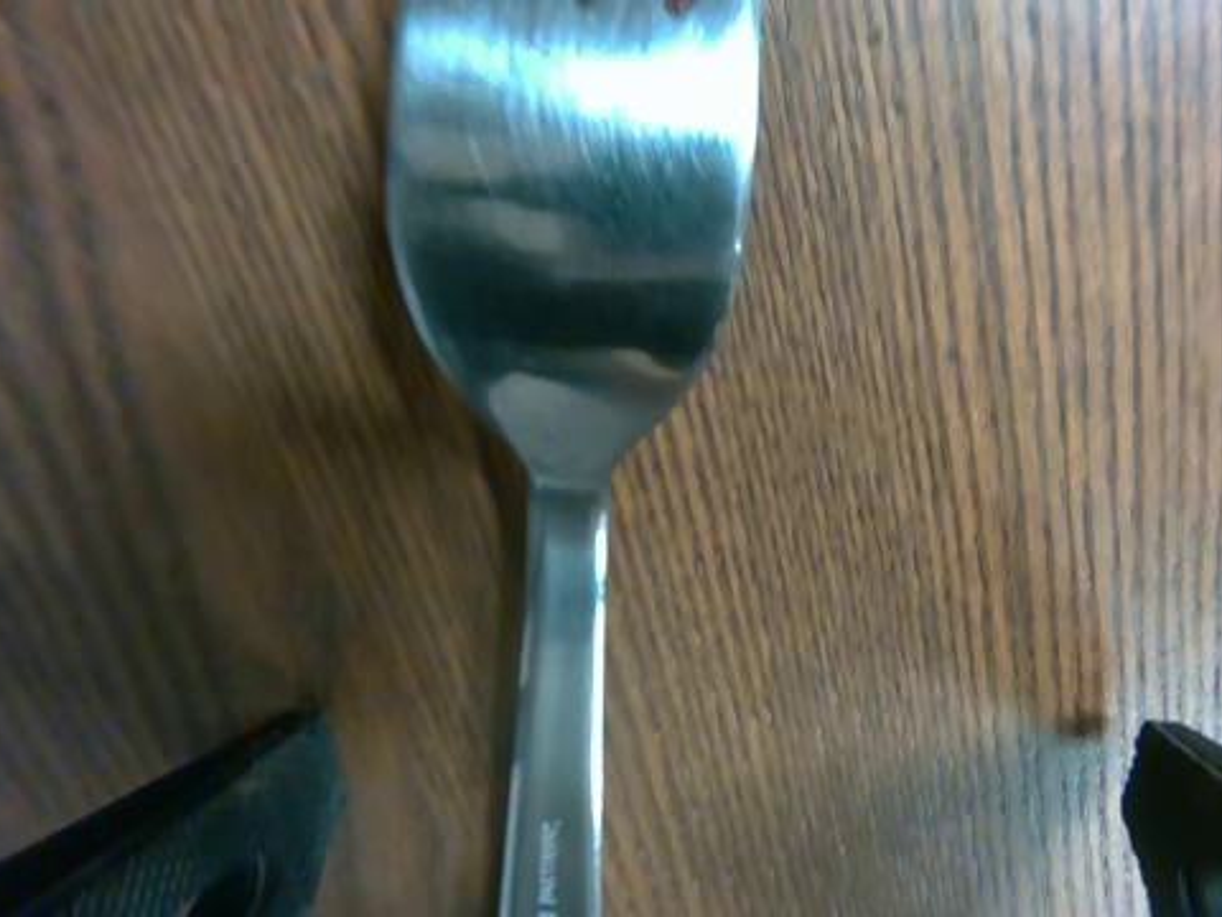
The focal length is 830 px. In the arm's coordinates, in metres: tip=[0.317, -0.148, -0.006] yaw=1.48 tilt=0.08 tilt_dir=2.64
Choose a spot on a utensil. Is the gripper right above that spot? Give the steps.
Utensil: at (571, 123)
Going straight down, the gripper lands at: (723, 736)
Error right in the image ≈ -0.013 m
Error up in the image ≈ 0.067 m
Image right, in the arm's axes = (cos(yaw), sin(yaw)) = (cos(1.48), sin(1.48)) = (0.091, 0.996)
Image up, in the arm's axes = (-sin(yaw), cos(yaw)) = (-0.996, 0.091)
Move = error right · image right + error up · image up = -0.013 · (0.091, 0.996) + 0.067 · (-0.996, 0.091) = (-0.068, -0.007) m
Goal = tip + move = (0.317, -0.148) + (-0.068, -0.007) = (0.249, -0.155) m
Length of the move = √((-0.068)² + (-0.007)²) = 0.068 m
Lined up (within 0.02 m)? 0.068 ≥ 0.02, so no
